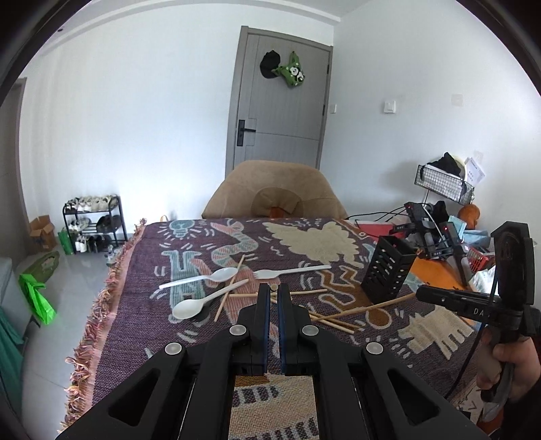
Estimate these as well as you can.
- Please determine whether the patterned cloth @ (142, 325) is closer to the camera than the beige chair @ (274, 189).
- yes
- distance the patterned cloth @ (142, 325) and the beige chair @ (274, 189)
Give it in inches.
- 27.8 inches
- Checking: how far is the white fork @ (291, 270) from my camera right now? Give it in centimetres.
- 43.2 centimetres
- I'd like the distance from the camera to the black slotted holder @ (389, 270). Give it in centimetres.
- 32.9 centimetres
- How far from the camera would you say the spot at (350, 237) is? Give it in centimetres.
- 62.1 centimetres
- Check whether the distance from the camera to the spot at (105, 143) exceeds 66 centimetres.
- yes
